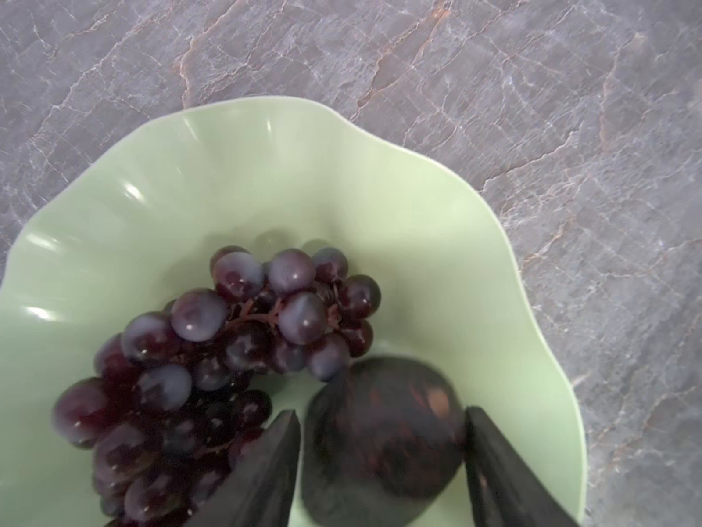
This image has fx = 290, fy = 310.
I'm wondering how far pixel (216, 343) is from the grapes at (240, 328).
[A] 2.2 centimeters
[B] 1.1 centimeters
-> B
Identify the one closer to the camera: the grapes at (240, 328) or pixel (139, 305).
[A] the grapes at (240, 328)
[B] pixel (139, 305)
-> A
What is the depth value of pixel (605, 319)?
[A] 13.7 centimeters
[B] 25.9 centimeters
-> A
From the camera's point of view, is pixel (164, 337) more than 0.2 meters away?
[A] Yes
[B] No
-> B
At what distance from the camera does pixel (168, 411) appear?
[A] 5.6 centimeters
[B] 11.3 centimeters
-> B
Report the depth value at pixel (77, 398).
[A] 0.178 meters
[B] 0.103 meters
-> B
